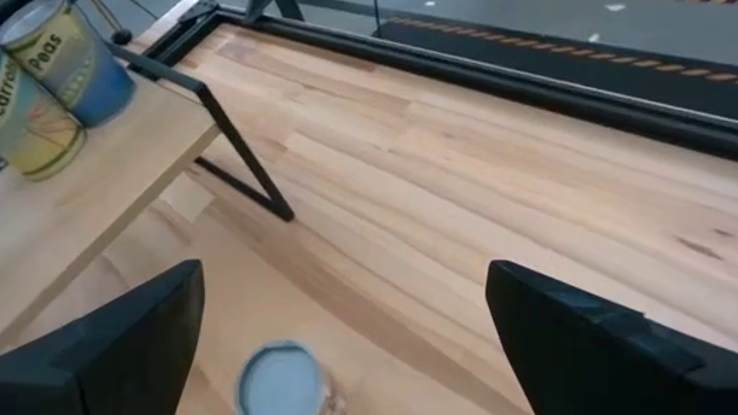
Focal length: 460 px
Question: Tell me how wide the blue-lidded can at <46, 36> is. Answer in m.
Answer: Approximately 0.062 metres

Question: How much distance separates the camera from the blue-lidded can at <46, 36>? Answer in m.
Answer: Approximately 0.369 metres

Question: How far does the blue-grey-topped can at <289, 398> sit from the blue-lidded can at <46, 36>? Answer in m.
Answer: Approximately 0.336 metres

